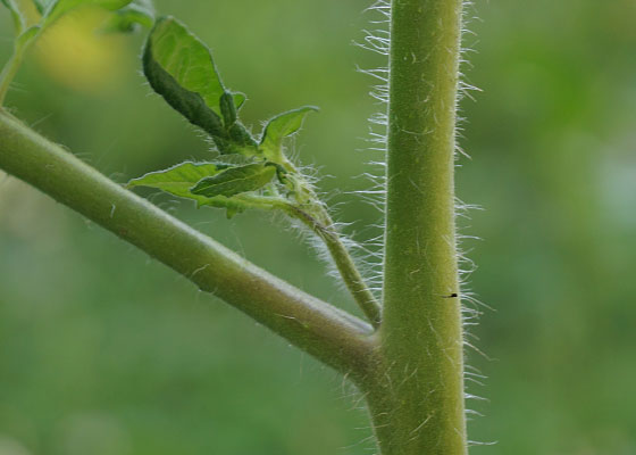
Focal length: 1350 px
Based on this photo, what's the distance between the surface at (143, 209) and the surface at (244, 271)? Roughly is fine. Write numbers in words.

Eighteen millimetres.

How far away does the small green leaflet at pixel (194, 85) sit from the point where this was shot? Roughly is fine. Write numbers in words.

One hundred ninety-one millimetres.

Distance of the surface at (419, 77) from camera < 130 millimetres? Yes or no?

No.

How far are the surface at (419, 77) and the small green leaflet at pixel (194, 85) from each other? Roughly is fine. Write numbers in words.

Thirty-two millimetres.

Quick one: depth of the surface at (143, 209)? Roughly is fine. Write numbers in words.

Two hundred one millimetres.

Quick one: depth of the surface at (440, 229)? Roughly is fine. Write numbers in words.

One hundred ninety-seven millimetres.

Can you tell how far the surface at (244, 271) is from the camera? Roughly is fine. Write numbers in words.

Two hundred five millimetres.

